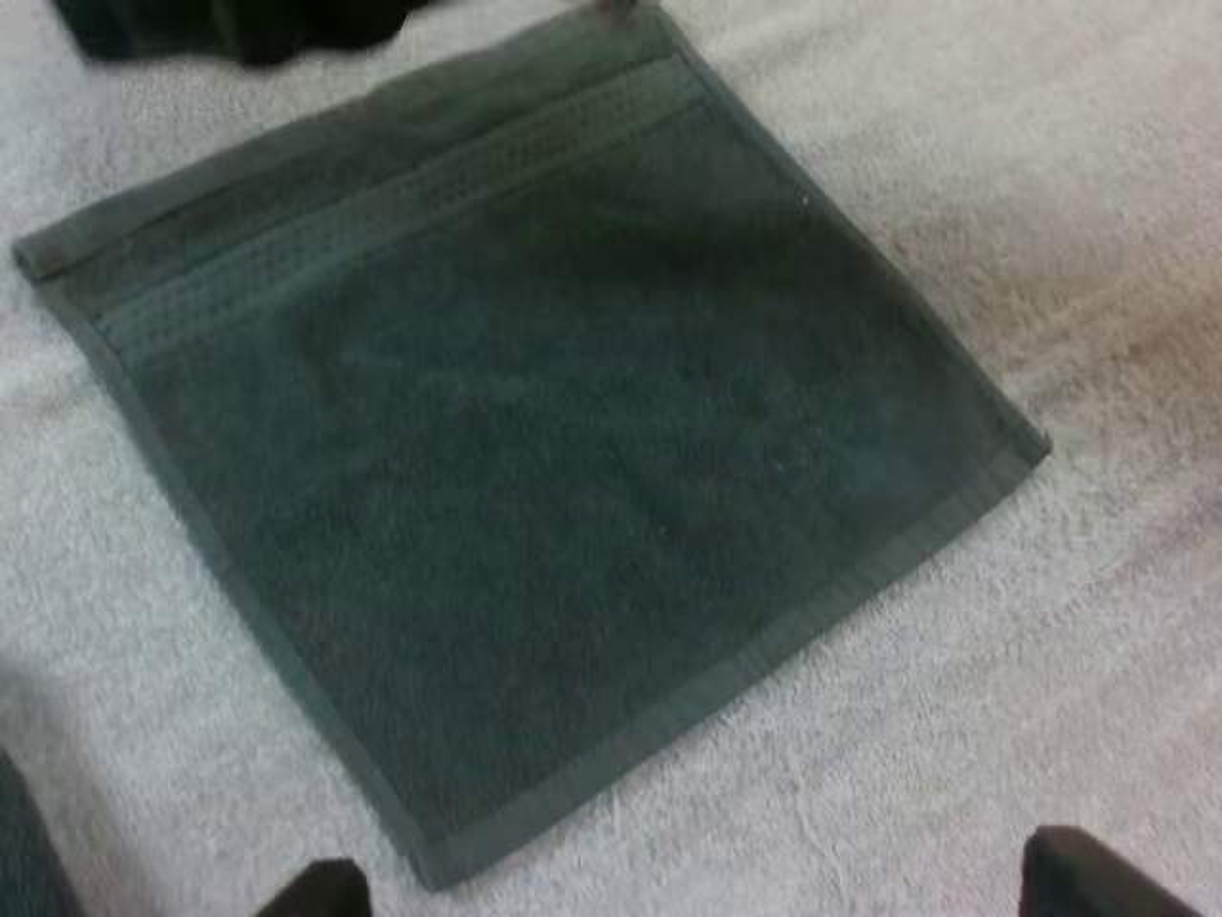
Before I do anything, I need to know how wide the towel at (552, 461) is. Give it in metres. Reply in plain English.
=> For the towel at (552, 461), the width is 0.240 metres.
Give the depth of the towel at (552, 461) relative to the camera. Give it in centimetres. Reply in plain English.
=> Seen from the camera, the towel at (552, 461) lies at a depth of 35.3 centimetres.
